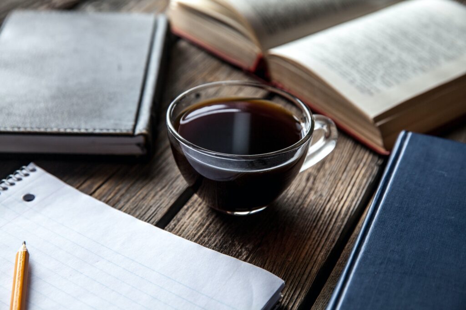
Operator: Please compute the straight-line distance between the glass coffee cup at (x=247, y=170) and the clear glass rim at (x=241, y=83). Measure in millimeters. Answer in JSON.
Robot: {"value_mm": 79}
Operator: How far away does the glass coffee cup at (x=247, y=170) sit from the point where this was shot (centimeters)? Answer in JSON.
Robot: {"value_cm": 43.0}
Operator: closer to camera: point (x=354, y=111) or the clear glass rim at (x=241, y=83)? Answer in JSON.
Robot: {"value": "clear glass rim at (x=241, y=83)"}
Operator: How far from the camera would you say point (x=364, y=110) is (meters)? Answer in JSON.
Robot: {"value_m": 0.545}
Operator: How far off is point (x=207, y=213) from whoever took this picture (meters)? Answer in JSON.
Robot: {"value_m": 0.483}
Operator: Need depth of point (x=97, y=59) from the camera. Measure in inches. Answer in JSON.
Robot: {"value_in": 23.4}
